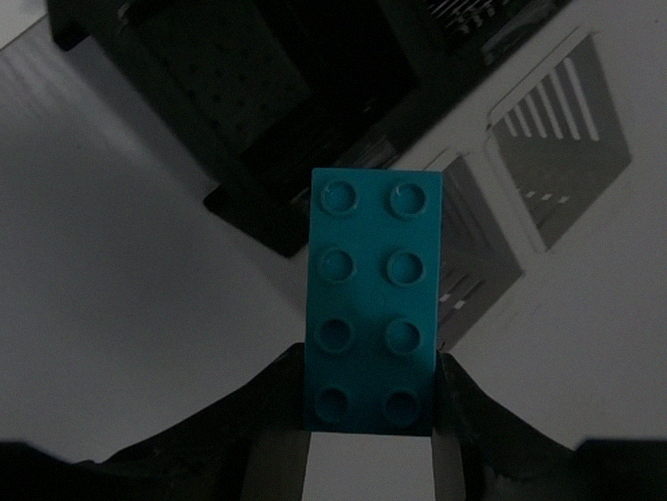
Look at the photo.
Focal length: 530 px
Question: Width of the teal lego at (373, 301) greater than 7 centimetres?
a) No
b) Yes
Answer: a) No

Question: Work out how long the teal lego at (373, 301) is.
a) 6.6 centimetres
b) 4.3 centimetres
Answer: a) 6.6 centimetres

